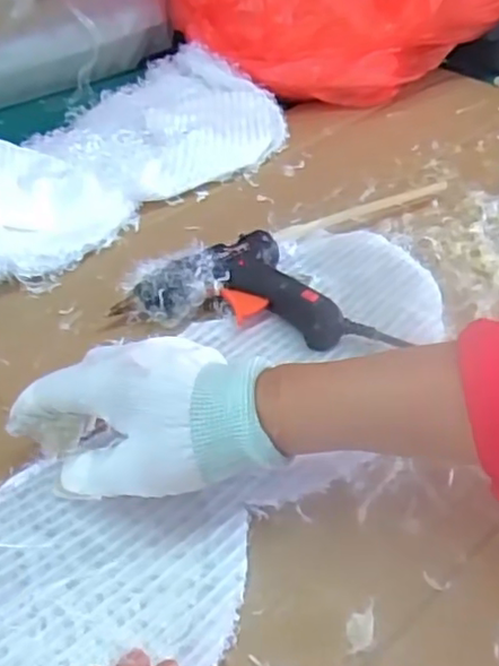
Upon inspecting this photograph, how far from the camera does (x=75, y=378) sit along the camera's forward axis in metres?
0.320

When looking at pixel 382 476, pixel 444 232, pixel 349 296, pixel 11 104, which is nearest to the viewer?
pixel 382 476

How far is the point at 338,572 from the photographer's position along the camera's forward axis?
12.82 inches

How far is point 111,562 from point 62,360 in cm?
14.1

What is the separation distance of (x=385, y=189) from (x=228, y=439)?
0.326 meters

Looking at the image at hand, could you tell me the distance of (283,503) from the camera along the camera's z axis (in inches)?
13.57

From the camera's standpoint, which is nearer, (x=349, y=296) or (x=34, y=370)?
(x=34, y=370)

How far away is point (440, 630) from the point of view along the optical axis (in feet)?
1.008

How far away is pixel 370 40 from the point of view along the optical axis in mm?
601

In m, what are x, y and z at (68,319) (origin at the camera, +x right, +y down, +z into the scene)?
(-0.117, -0.009, 0.440)

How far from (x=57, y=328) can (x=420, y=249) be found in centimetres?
25.9

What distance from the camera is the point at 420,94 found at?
0.681m

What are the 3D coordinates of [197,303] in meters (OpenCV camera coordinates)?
(-0.033, -0.019, 0.435)

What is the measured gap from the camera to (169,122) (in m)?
0.580

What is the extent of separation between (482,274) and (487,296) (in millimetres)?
21

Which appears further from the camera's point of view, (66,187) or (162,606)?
(66,187)

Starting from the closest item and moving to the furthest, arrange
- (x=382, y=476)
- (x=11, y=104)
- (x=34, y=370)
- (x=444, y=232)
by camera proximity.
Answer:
(x=382, y=476) < (x=34, y=370) < (x=444, y=232) < (x=11, y=104)

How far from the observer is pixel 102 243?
49.3cm

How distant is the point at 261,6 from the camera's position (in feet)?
2.102

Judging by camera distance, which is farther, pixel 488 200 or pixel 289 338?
pixel 488 200

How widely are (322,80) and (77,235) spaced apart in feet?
0.949

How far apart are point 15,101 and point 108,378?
1.532ft

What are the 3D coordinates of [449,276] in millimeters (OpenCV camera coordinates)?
(136, -39, 479)
